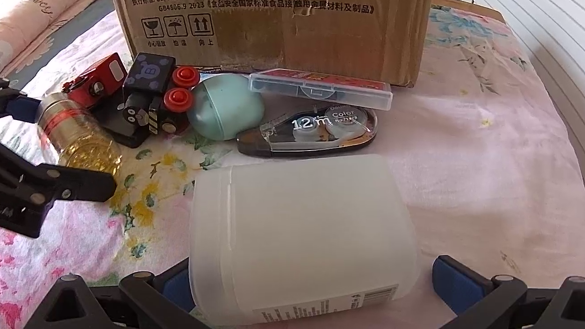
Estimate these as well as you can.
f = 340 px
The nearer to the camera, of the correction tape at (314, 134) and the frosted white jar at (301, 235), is the frosted white jar.
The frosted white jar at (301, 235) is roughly 8cm across.
